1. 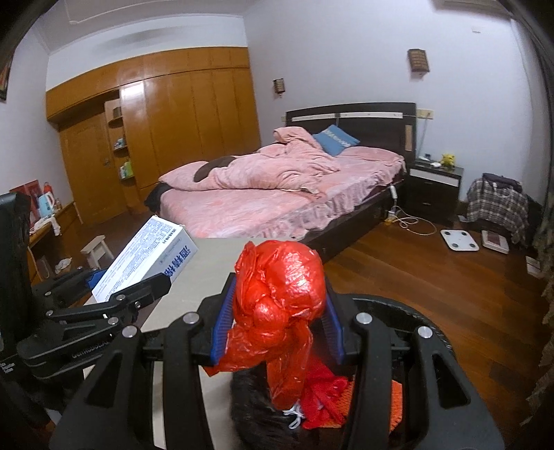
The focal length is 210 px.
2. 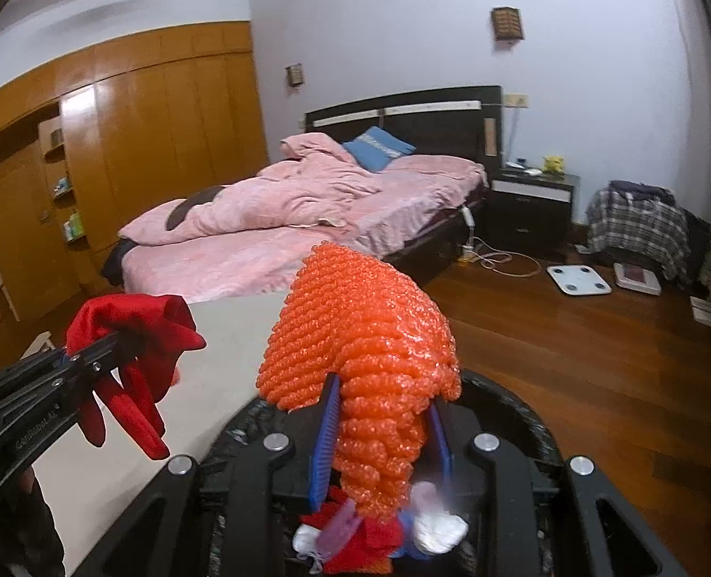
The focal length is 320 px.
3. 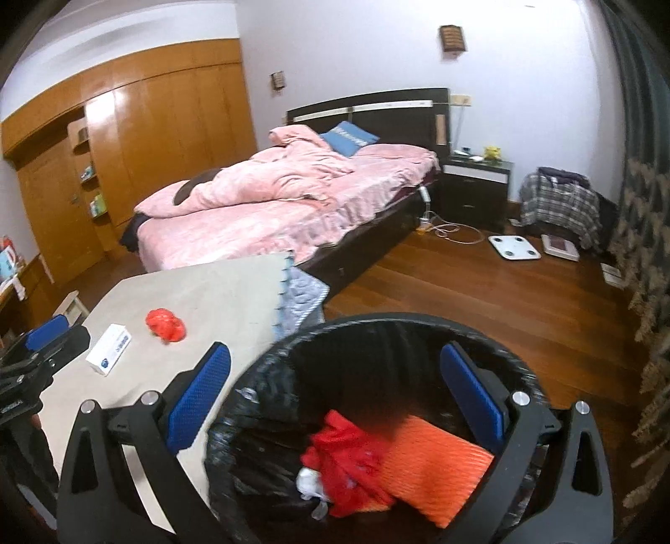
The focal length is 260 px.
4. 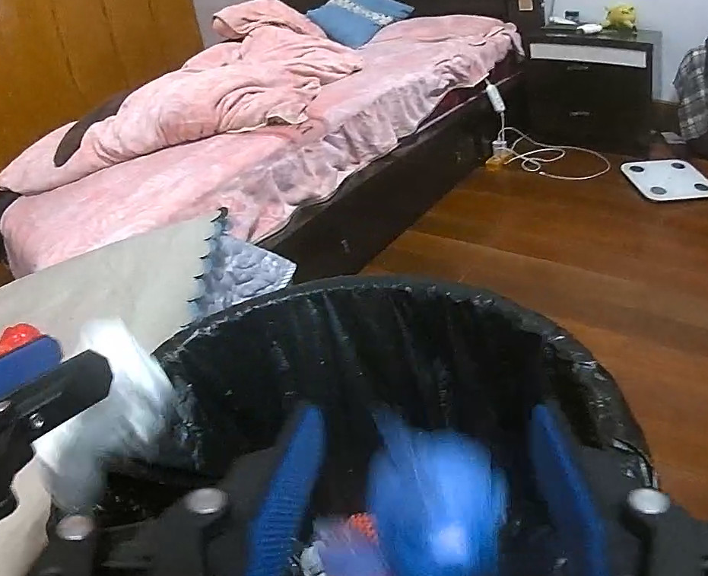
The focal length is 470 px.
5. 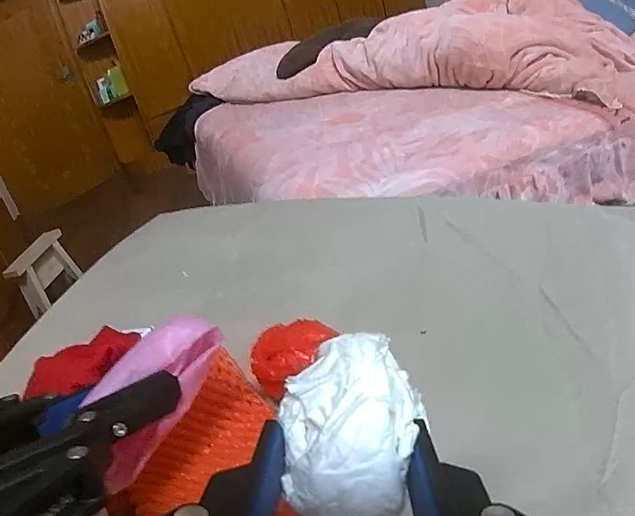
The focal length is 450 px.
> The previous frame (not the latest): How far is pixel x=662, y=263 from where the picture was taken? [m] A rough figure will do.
1.0
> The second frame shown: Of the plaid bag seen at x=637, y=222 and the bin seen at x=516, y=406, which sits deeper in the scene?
plaid bag
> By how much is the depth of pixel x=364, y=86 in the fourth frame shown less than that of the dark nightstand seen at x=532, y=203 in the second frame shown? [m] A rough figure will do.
0.3
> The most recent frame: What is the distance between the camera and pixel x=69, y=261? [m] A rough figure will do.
1.7
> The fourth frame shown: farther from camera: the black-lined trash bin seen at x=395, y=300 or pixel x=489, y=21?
pixel x=489, y=21
